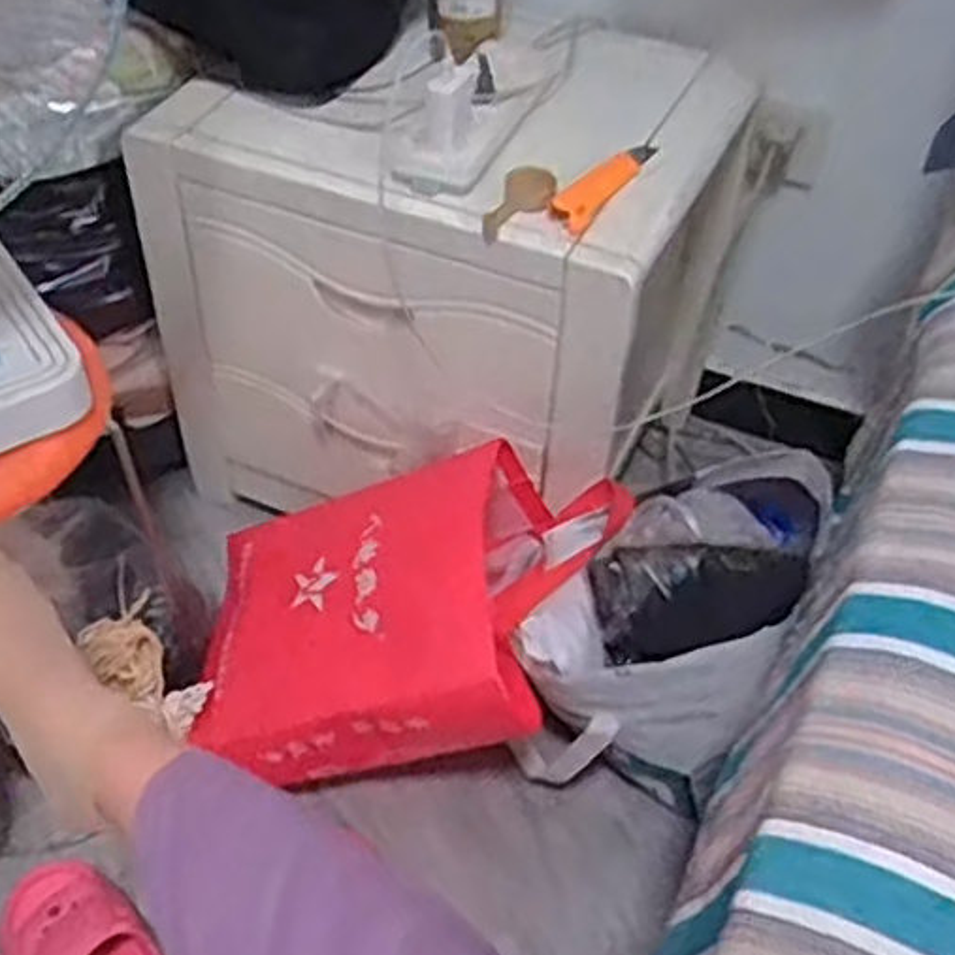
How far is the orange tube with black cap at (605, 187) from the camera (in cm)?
106.3
